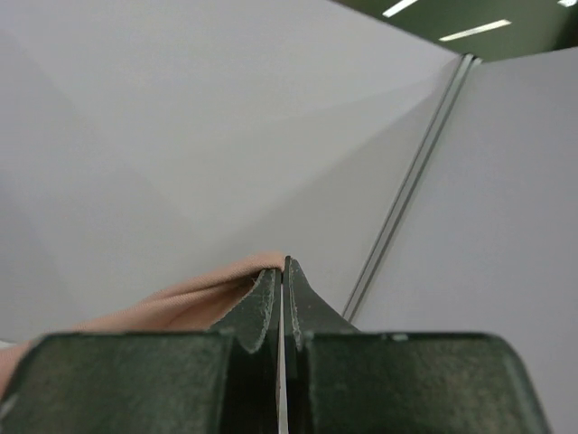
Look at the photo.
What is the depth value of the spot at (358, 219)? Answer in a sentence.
Along the camera's viewing axis, the spot at (358, 219) is 78.6 cm out.

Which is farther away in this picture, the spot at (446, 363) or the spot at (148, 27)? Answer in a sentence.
From the camera's viewpoint, the farther of the spot at (446, 363) and the spot at (148, 27) is the spot at (148, 27).

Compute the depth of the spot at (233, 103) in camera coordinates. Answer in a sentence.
The z-distance from the camera to the spot at (233, 103) is 69.0 cm.

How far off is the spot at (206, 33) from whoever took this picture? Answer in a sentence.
The distance from the camera to the spot at (206, 33) is 64.5 cm.

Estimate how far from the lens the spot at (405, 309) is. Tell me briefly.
The spot at (405, 309) sits 69.3 cm from the camera.

